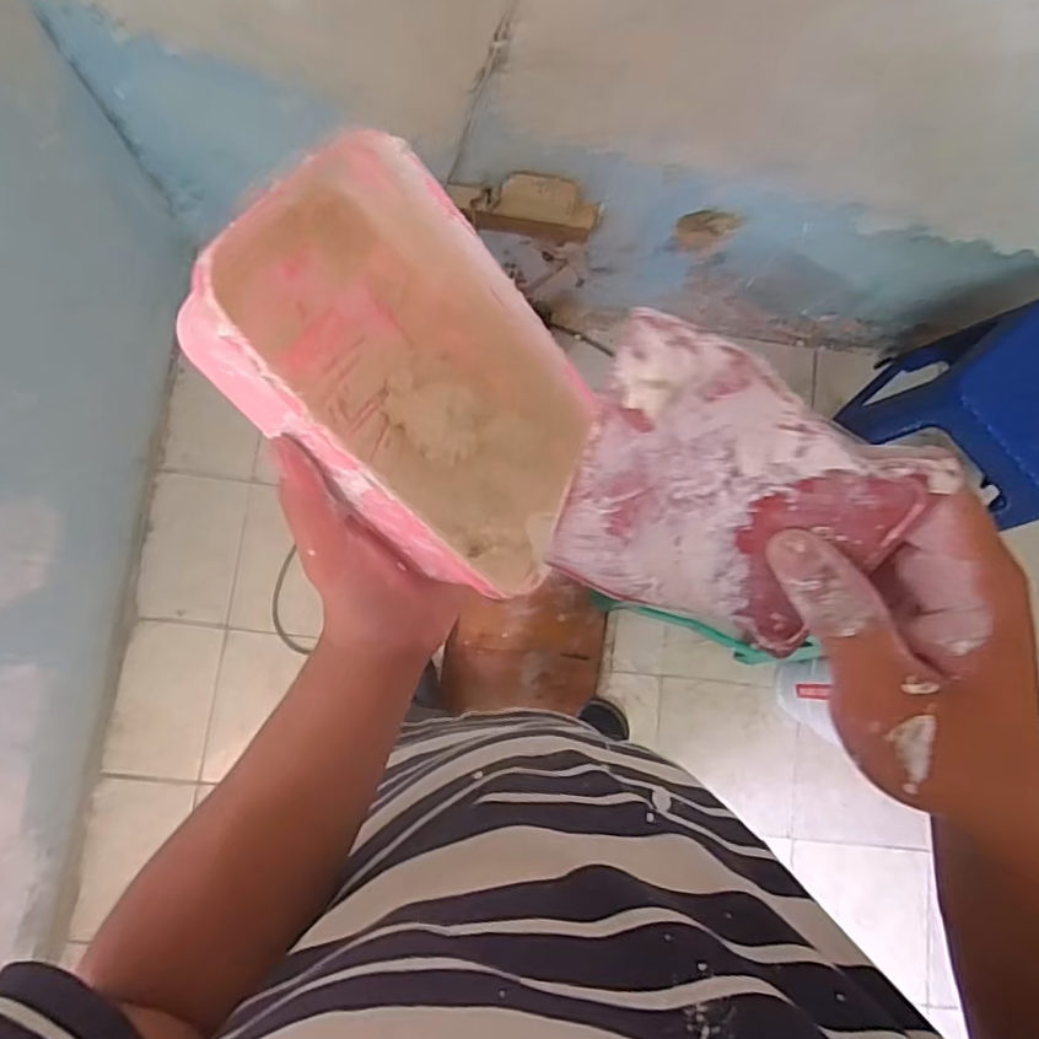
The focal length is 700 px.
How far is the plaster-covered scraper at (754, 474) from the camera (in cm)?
24.3
